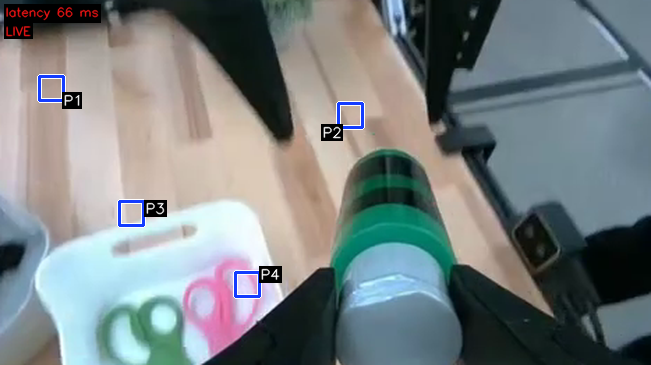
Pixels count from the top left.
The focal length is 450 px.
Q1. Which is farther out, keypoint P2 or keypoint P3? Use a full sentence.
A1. When keypoint P2 and keypoint P3 are compared by camera distance, the farther is keypoint P2.

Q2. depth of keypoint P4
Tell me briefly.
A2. Keypoint P4 sits 357 millimeters from the camera.

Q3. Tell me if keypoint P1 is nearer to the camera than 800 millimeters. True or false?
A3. True

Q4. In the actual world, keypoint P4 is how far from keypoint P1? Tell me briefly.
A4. Keypoint P4 and keypoint P1 are 311 millimeters apart.

